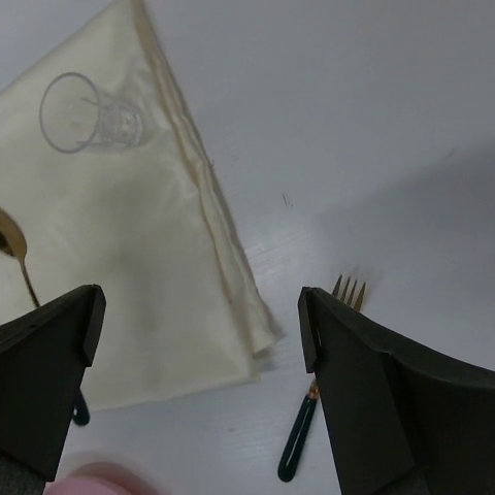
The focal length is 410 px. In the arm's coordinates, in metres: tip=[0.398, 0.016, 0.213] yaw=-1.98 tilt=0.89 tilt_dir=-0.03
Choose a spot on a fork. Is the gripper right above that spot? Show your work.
Fork: at (290, 459)
Spot straight below the gripper: (312, 255)
Offset right in the picture ≈ -0.015 m
Offset up in the picture ≈ -0.173 m
Picture right, in the arm's axes = (cos(yaw), sin(yaw)) = (cos(-1.98), sin(-1.98)) = (-0.398, -0.917)
Picture up, in the arm's axes = (-sin(yaw), cos(yaw)) = (0.917, -0.398)
Move = offset right × picture right + offset up × picture up = -0.015 × (-0.398, -0.917) + (-0.173) × (0.917, -0.398) = (-0.153, 0.083) m
New position = tip + move = (0.398, 0.016) + (-0.153, 0.083) = (0.245, 0.099) m
Distance to move = √((-0.153)² + 0.083²) = 0.174 m
Lined up (within 0.02 m)? 0.174 ≥ 0.02, so no
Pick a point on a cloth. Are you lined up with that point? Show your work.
Cloth: at (129, 222)
Spot straight below the gripper: (312, 255)
Offset right in the picture ≈ -0.174 m
Offset up in the picture ≈ 0.026 m
Picture right, in the arm's axes = (cos(yaw), sin(yaw)) = (cos(-1.98), sin(-1.98)) = (-0.398, -0.917)
Picture up, in the arm's axes = (-sin(yaw), cos(yaw)) = (0.917, -0.398)
Move = offset right × picture right + offset up × picture up = -0.174 × (-0.398, -0.917) + 0.026 × (0.917, -0.398) = (0.093, 0.149) m
New position = tip + move = (0.398, 0.016) + (0.093, 0.149) = (0.491, 0.165) m
Distance to move = √(0.093² + 0.149²) = 0.176 m
Lined up (within 0.02 m)? 0.176 ≥ 0.02, so no
